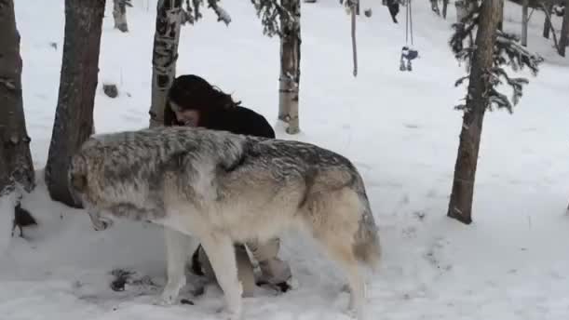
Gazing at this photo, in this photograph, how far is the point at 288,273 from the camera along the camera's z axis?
16.8 feet

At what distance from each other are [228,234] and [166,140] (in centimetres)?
76

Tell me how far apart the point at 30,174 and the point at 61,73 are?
3.14ft

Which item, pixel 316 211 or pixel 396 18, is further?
pixel 396 18

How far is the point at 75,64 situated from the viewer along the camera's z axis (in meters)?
5.44

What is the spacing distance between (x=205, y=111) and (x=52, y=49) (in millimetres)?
15599

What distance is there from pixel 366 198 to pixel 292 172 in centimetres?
59

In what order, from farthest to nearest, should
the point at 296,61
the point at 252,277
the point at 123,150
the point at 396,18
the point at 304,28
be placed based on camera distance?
1. the point at 396,18
2. the point at 304,28
3. the point at 296,61
4. the point at 252,277
5. the point at 123,150

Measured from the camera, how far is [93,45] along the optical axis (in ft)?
17.9

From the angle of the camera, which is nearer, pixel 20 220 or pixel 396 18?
pixel 20 220

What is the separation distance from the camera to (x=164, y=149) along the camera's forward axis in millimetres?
4244

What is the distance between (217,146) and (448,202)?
4077 millimetres

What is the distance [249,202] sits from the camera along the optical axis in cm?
431

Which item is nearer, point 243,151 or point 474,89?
point 243,151

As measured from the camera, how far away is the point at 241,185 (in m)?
4.29

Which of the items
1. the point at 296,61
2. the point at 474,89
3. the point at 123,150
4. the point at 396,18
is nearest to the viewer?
the point at 123,150

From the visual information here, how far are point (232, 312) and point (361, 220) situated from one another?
1091mm

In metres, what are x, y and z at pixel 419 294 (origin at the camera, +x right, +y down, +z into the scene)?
(1.09, 1.09, 5.22)

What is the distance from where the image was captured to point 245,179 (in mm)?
4300

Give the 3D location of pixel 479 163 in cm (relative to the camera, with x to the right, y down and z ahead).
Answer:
(325, 5, 1076)

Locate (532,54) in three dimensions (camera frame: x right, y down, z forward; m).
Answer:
(2.56, -1.09, 6.67)

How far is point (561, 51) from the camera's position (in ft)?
116

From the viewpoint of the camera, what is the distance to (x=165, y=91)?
20.5ft
